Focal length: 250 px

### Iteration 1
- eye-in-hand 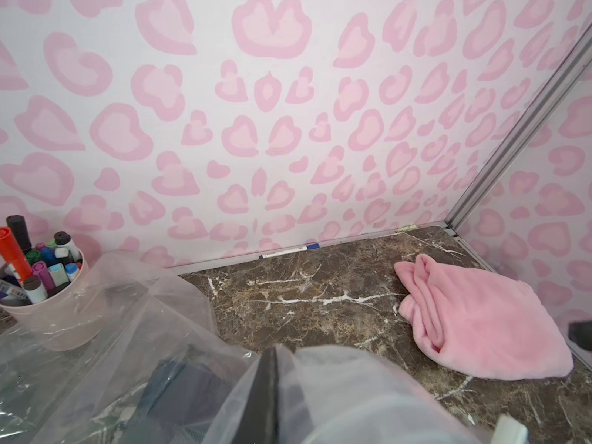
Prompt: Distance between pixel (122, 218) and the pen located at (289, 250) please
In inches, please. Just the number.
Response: 12.7

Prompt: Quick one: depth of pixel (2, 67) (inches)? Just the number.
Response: 9.1

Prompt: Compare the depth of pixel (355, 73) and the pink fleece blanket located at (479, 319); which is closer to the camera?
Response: pixel (355, 73)


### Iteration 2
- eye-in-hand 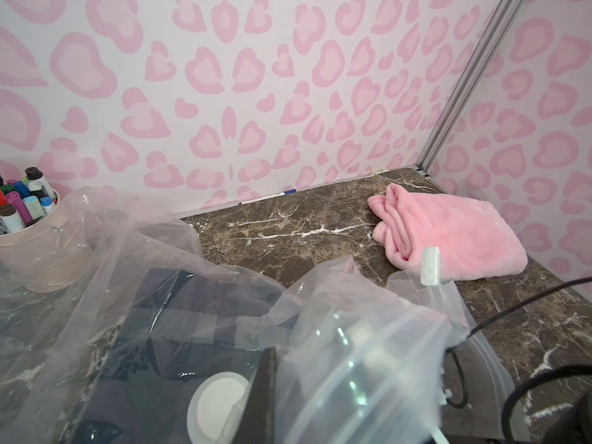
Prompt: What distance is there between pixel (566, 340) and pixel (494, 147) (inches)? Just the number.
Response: 16.5

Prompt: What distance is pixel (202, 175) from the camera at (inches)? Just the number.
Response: 19.2

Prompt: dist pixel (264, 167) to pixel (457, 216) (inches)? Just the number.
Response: 16.1


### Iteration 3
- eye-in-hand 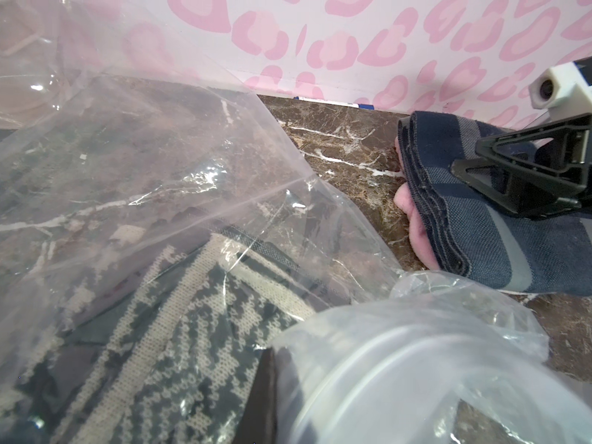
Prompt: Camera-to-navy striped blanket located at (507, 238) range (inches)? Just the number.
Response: 10.9

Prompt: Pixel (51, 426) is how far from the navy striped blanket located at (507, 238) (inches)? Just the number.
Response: 15.2

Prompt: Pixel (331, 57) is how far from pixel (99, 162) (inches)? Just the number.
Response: 12.7


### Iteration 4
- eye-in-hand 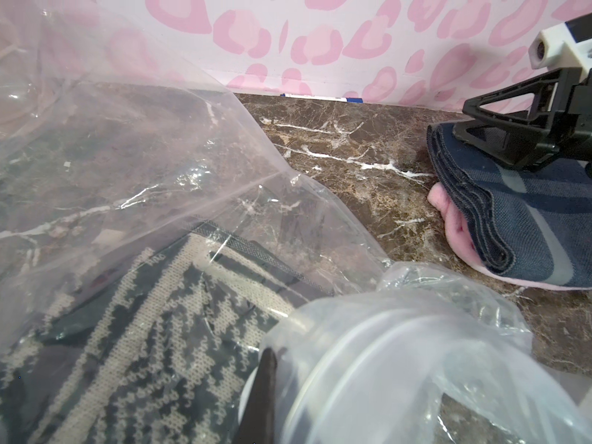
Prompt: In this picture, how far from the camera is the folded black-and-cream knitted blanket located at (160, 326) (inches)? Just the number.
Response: 5.8

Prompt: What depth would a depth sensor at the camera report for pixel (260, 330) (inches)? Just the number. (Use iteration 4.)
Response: 6.3

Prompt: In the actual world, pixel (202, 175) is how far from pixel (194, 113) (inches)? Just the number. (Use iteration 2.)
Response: 4.5

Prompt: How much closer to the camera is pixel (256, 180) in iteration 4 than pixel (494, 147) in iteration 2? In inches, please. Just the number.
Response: 14.6

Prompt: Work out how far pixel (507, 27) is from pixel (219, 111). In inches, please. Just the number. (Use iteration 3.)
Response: 17.3

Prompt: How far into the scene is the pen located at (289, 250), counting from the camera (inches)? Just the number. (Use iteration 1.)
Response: 21.7

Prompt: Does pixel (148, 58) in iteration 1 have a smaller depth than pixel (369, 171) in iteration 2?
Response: Yes

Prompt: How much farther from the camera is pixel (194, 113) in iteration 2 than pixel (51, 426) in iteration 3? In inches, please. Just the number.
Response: 11.6

